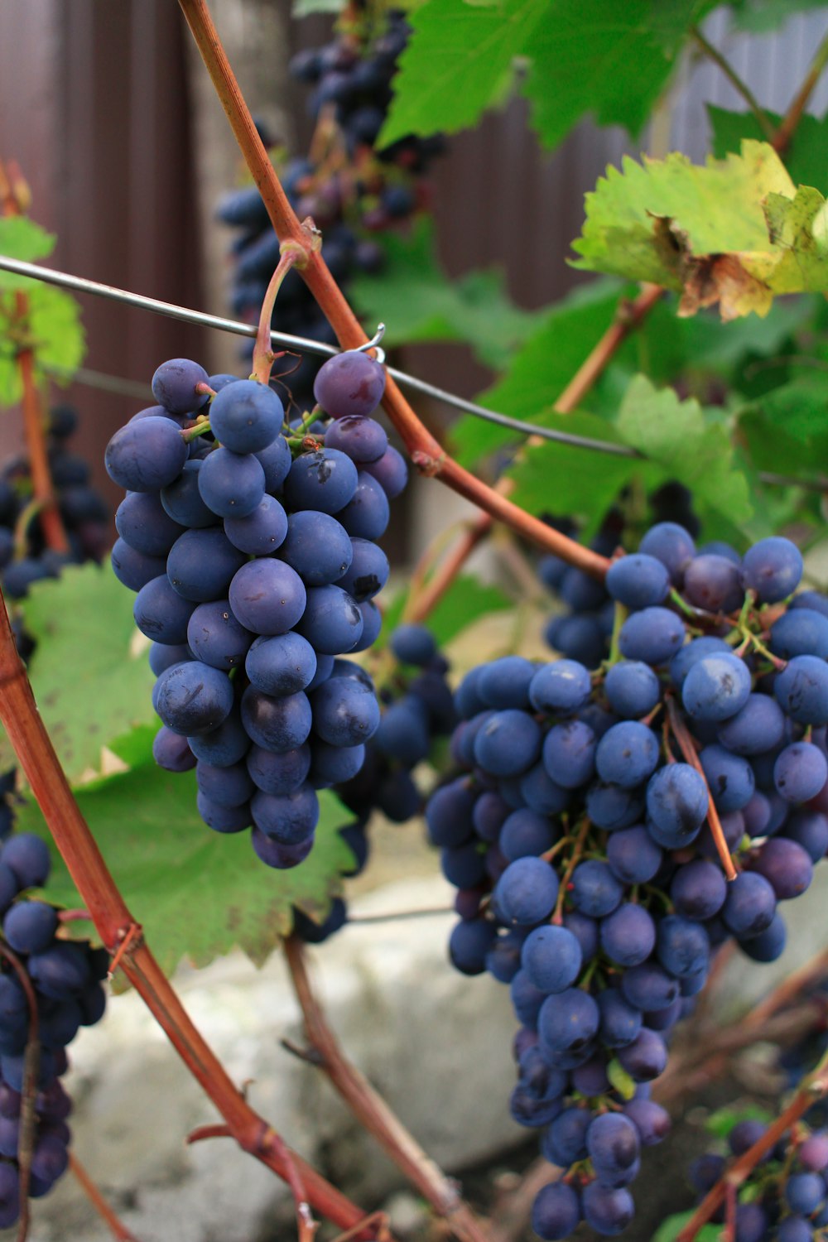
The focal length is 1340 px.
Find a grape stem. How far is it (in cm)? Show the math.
Position in the image: (698, 767)
Edge pixels: (669, 697), (734, 878)
Span in the image = √((734 − 669)² + (878 − 697)²) = 192 px
Actual span ≈ 5.9 cm
Distance = focal length × actual span / span in the image = 1340 × 5.9 / 192 = 41.2 cm
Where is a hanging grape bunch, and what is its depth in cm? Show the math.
Position in the image: (258, 586)
Edge pixels: (251, 382), (273, 866)
Span in the image = √((273 − 251)² + (866 − 382)²) = 484 px
Actual span ≈ 12.7 cm
Distance = focal length × actual span / span in the image = 1340 × 12.7 / 484 = 35.2 cm
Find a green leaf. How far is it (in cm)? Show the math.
Position in the image: (195, 868)
Edge pixels: (21, 816), (327, 908)
Span in the image = √((327 − 21)² + (908 − 816)²) = 320 px
Actual span ≈ 11.6 cm
Distance = focal length × actual span / span in the image = 1340 × 11.6 / 320 = 48.6 cm
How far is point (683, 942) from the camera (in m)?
0.417
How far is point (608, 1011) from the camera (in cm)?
42.3
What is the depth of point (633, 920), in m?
0.414
